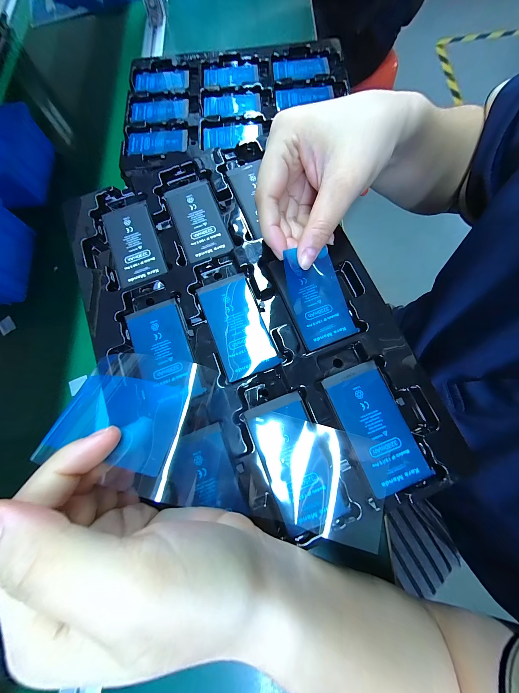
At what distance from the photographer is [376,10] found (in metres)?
0.613

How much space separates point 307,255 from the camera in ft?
0.567

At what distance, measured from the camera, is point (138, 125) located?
1.115 feet

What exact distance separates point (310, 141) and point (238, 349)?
0.144 metres

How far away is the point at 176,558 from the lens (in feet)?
0.259

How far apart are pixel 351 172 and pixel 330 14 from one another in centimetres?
83.8

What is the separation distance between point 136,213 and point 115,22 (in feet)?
2.498

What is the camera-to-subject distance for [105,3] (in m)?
0.536

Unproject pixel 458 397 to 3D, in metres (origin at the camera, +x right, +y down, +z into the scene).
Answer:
(0.173, 0.044, 0.202)

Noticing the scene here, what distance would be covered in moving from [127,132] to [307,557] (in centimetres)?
52.9

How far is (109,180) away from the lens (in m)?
0.824

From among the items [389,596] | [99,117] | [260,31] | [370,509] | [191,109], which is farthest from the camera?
[99,117]

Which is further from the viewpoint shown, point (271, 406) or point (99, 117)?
point (99, 117)

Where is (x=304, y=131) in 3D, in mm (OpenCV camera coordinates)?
(27, -130, 141)

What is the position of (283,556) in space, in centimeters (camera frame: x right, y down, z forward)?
(1.3, 11.3, 12.5)

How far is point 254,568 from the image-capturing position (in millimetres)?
97

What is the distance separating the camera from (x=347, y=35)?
0.631 metres

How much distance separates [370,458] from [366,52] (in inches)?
43.30

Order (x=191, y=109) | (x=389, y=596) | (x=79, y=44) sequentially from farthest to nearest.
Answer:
(x=79, y=44) > (x=191, y=109) > (x=389, y=596)

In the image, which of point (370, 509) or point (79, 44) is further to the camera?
point (79, 44)

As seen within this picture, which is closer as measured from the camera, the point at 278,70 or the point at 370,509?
the point at 370,509

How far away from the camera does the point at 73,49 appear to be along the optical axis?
57.2 cm

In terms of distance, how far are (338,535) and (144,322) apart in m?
0.206
